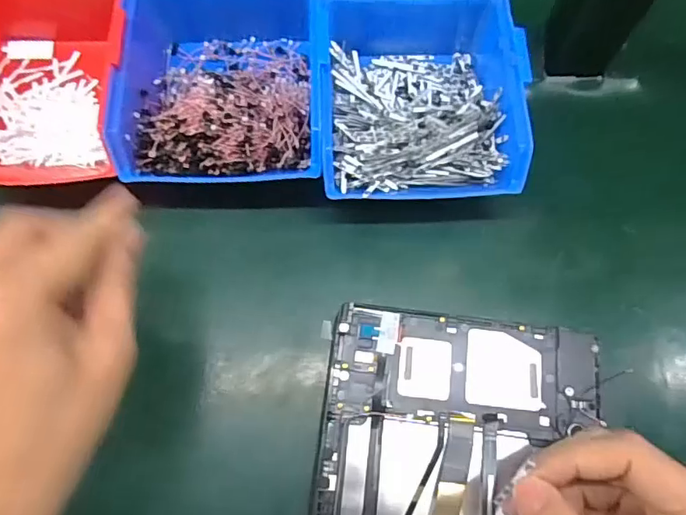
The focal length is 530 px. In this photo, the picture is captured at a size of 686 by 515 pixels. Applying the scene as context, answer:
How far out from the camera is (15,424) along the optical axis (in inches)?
8.02

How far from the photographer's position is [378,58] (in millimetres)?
384

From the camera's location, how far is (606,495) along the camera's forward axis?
247 mm

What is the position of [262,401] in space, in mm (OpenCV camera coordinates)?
(-48, 86, 318)

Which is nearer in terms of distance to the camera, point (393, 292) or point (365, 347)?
point (365, 347)

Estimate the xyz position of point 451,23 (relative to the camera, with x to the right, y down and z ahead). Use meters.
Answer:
(0.080, -0.172, 0.384)

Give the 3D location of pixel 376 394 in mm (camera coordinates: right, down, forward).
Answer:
(19, 75, 291)

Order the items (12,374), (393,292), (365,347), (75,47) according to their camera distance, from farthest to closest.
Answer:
(75,47)
(393,292)
(365,347)
(12,374)

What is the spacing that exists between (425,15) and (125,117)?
219 mm

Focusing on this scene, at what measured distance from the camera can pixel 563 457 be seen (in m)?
0.23

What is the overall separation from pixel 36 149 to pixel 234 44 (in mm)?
151

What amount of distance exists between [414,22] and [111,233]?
26.0 centimetres

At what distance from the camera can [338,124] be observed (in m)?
0.33

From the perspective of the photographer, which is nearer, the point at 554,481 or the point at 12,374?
the point at 12,374

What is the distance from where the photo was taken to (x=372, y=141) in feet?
1.10

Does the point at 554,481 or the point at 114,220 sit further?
the point at 114,220

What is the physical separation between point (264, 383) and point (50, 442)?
12.8 cm

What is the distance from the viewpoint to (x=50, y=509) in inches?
8.54

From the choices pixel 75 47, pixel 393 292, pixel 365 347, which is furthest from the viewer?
pixel 75 47

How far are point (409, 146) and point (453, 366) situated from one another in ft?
0.46

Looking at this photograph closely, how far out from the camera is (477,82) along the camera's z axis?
37.3 cm

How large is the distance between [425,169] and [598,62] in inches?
6.11

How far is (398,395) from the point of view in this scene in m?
0.29
